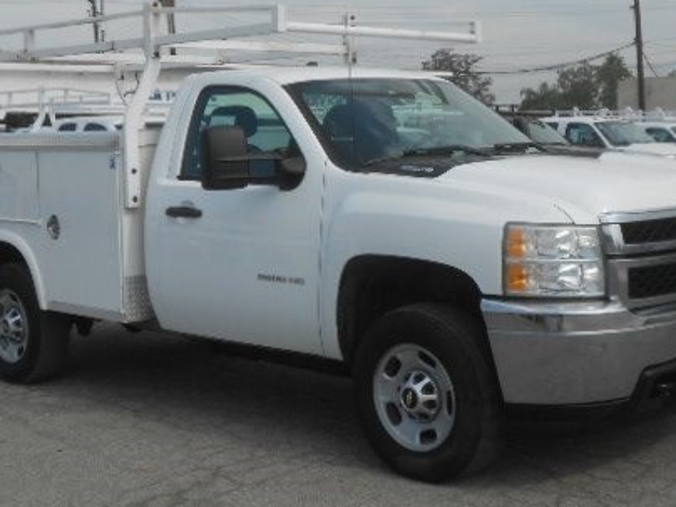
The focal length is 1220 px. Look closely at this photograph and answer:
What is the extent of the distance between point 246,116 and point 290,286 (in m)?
1.07

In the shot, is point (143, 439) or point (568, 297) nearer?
point (568, 297)

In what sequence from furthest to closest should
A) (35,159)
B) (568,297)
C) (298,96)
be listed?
(35,159), (298,96), (568,297)

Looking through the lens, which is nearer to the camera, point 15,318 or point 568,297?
point 568,297

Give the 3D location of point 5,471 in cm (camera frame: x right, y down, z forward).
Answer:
(-163, 106, 597)

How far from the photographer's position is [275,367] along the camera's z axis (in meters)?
8.39

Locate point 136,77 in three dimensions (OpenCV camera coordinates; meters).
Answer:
(-1.69, -1.47, 10.15)

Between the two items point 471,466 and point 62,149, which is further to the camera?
point 62,149

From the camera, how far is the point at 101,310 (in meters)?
7.12

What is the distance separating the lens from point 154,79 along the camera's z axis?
23.0 ft

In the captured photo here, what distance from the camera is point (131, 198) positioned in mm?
6889

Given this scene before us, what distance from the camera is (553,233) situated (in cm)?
513

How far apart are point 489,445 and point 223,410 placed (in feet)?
7.36

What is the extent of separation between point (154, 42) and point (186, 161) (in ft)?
2.60

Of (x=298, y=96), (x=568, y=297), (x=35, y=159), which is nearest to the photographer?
(x=568, y=297)

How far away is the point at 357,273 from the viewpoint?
5.77 metres

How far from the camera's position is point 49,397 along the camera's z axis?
301 inches

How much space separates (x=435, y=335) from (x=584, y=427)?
1282 mm

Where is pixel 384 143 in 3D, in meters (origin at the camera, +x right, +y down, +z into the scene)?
(0.23, -0.55, 6.11)

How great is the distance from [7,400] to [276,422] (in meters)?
1.84

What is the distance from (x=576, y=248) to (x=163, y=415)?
9.79 feet

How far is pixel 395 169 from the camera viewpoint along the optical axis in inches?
227

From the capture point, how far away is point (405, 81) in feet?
22.2
